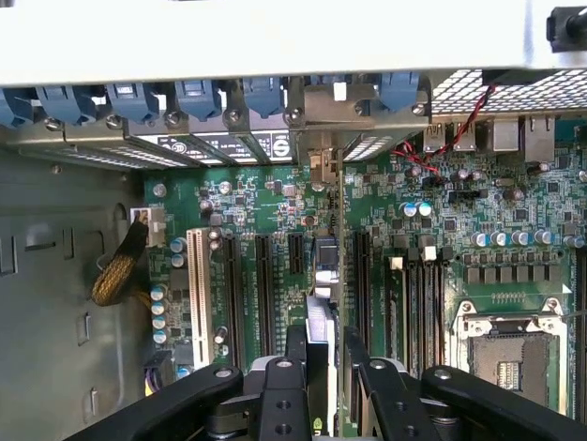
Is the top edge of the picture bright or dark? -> Very bright, almost white
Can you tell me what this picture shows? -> A black gripper reaches into an open computer case, holding a part above a green circuit board with slots, connectors and a processor socket.
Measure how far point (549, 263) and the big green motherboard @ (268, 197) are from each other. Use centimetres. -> approximately 18.5 centimetres
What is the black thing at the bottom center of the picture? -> A robot gripper
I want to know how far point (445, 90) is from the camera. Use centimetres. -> approximately 15.1 centimetres
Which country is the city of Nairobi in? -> Kenya
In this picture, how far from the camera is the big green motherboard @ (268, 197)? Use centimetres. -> approximately 23.3 centimetres
